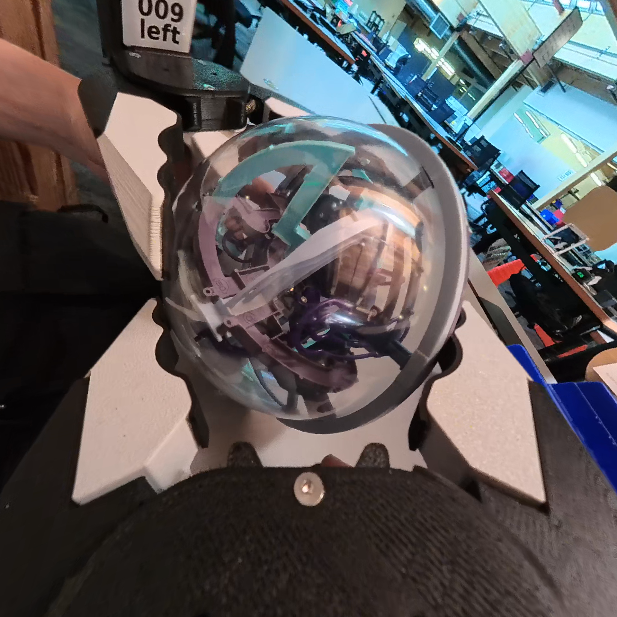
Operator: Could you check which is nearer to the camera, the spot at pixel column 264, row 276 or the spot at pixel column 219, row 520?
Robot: the spot at pixel column 219, row 520
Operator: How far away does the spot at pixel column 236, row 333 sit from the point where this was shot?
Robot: 10.2 centimeters
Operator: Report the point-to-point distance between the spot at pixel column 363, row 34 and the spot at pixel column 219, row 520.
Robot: 722.8 centimeters
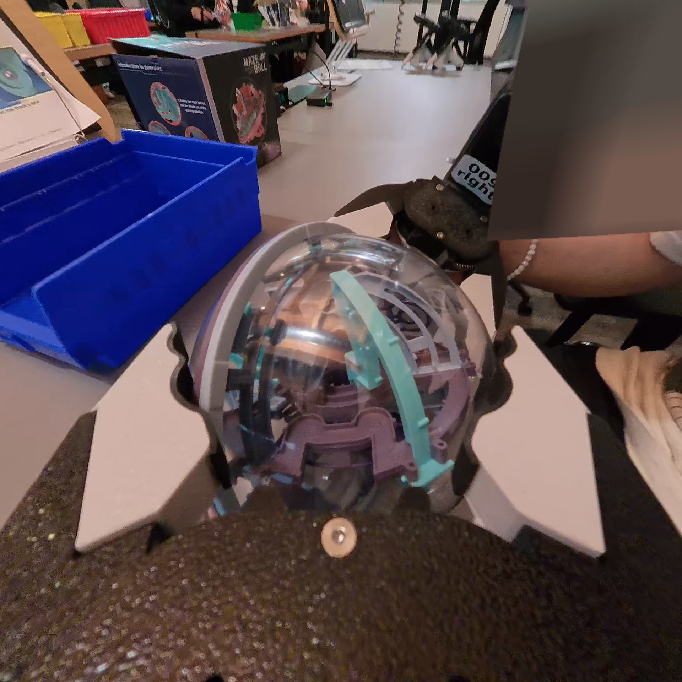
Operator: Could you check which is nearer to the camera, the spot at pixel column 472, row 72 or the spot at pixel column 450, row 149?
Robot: the spot at pixel column 450, row 149
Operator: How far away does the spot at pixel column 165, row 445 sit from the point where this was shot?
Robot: 7.0 centimeters
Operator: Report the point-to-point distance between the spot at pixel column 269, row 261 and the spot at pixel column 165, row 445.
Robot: 7.7 centimeters
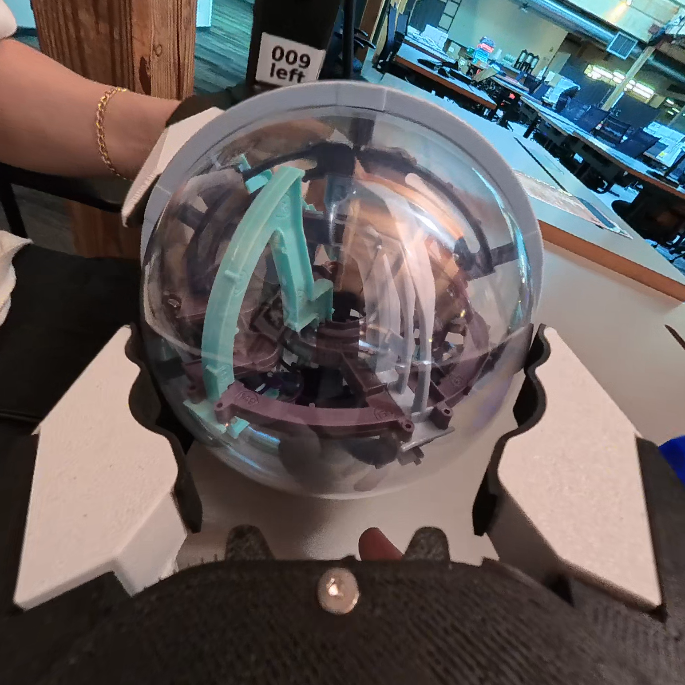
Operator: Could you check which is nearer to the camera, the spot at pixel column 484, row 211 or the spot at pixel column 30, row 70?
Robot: the spot at pixel column 484, row 211
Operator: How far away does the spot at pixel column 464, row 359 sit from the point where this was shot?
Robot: 11.0 centimeters
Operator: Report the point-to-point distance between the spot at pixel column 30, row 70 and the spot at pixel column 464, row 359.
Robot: 35.7 centimeters
